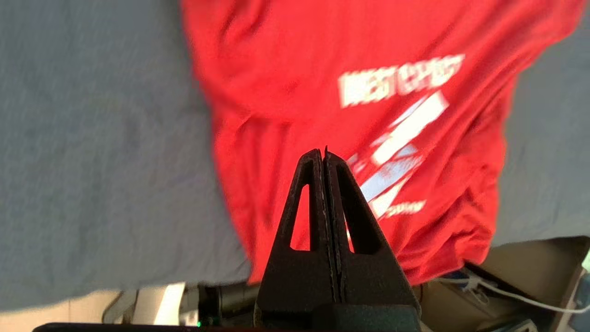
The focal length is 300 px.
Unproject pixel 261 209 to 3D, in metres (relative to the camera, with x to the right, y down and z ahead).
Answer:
(-0.027, 0.030, 0.234)

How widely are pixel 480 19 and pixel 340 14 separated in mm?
165

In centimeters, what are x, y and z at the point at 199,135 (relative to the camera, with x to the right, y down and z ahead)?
(-6.6, -2.4, 20.4)

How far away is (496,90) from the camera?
30.2 cm

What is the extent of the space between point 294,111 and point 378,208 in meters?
0.137

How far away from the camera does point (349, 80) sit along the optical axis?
0.802 feet

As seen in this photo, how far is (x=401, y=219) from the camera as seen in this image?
1.032 feet

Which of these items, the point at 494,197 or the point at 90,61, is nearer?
the point at 90,61

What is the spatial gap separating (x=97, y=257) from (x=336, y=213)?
0.183 m

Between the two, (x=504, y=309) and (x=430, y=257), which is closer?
(x=430, y=257)

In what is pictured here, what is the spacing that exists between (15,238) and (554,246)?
1308mm

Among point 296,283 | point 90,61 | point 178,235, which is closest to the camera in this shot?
point 296,283

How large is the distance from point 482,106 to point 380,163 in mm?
126

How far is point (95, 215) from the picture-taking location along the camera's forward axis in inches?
7.21

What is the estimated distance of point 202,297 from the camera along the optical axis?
0.682 meters

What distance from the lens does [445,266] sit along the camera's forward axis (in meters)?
0.391

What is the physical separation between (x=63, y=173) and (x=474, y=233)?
46.4cm

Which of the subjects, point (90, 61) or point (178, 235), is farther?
point (178, 235)

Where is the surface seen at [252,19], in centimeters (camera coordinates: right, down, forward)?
(-2.8, -9.7, 18.9)

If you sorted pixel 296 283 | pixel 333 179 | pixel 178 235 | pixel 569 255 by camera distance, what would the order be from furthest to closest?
pixel 569 255 > pixel 178 235 > pixel 333 179 > pixel 296 283

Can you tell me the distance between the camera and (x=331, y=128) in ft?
0.815

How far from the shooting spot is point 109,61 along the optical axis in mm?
164

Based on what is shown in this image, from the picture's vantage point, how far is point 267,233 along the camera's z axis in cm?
24.6
